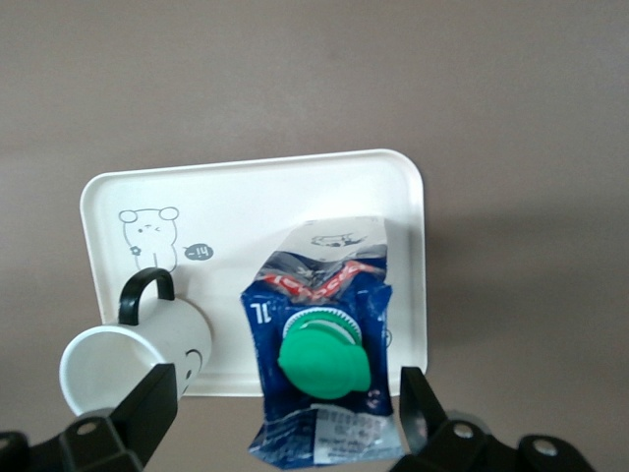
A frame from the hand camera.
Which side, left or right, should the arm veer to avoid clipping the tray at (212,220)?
Right.
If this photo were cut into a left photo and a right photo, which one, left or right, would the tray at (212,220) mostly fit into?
Left.
